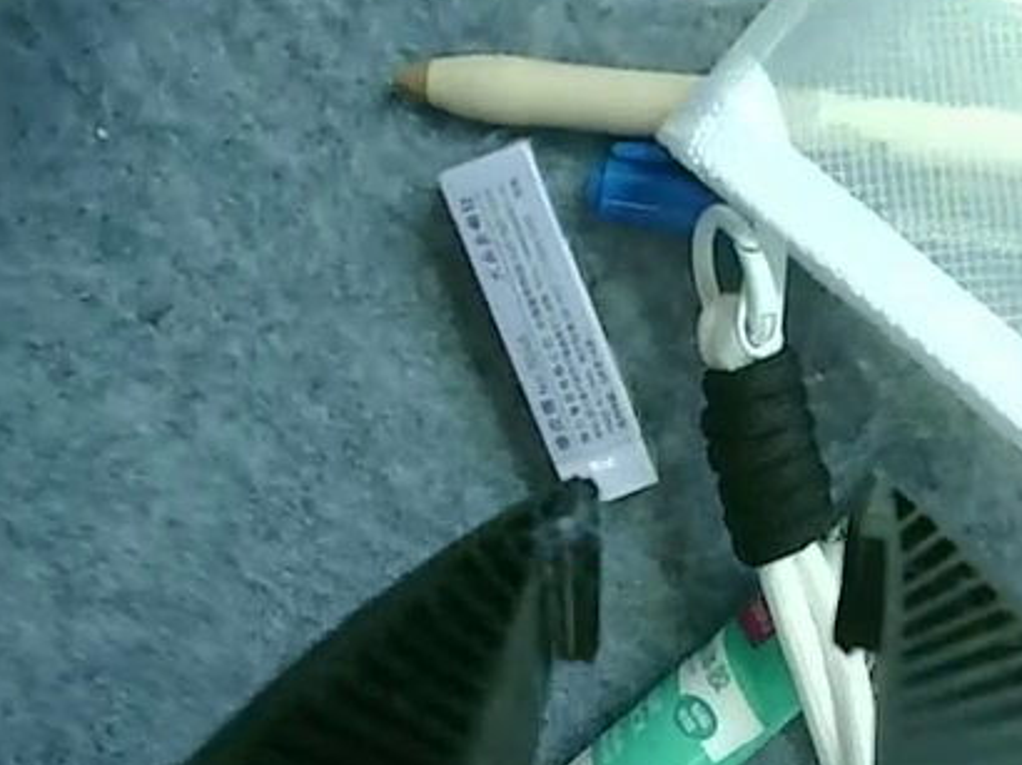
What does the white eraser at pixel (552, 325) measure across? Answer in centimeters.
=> 1.6 cm
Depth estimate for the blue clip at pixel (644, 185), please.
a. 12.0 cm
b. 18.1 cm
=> b.
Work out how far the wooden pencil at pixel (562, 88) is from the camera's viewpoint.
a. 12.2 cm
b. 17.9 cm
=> b.
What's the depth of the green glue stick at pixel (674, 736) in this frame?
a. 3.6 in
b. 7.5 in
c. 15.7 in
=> b.
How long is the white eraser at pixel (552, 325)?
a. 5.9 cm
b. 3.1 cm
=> a.
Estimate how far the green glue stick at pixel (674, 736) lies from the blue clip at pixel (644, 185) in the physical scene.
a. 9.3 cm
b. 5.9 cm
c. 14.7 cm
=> a.
